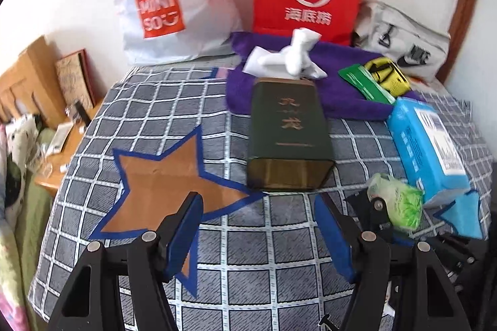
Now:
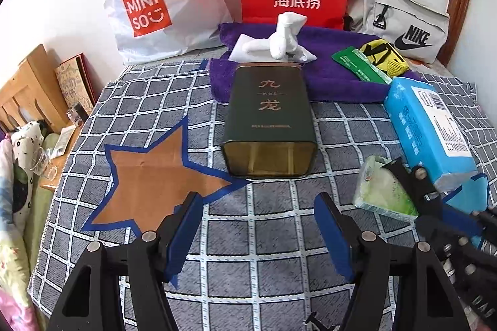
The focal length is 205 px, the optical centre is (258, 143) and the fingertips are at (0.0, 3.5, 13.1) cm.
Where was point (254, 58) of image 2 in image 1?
[269, 73]
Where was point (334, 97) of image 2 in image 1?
[341, 114]
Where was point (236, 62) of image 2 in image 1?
[251, 75]
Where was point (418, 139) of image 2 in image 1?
[418, 157]
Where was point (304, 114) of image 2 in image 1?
[323, 133]
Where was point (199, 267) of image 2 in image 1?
[220, 276]
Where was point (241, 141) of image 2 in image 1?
[267, 157]
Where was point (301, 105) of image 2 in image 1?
[320, 124]
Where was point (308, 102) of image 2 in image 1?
[325, 122]
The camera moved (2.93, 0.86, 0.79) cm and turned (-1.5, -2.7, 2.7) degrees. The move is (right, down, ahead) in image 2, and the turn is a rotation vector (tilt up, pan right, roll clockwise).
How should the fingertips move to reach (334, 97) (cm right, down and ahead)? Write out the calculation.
Same point in image 1: (341, 114)
Lens distortion: too large to triangulate
Depth ~ 26.6 cm
Right of the camera ~ 10.5 cm
Down from the camera ~ -6.3 cm
From the fingertips = (right, down, depth) - fingertips = (10.5, -6.3, 26.6) - (0.0, 3.5, 13.1) = (10.5, -9.8, 13.5) cm
Would closing now pinch that exact spot? no
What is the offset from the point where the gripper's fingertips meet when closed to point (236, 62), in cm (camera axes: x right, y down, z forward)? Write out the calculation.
Same point in image 1: (251, 75)
Lens distortion: too large to triangulate
Depth ~ 25.1 cm
Right of the camera ~ -2.9 cm
Down from the camera ~ -10.6 cm
From the fingertips = (right, down, depth) - fingertips = (-2.9, -10.6, 25.1) - (0.0, 3.5, 13.1) = (-2.9, -14.1, 12.0) cm
Would closing now pinch that exact spot? no
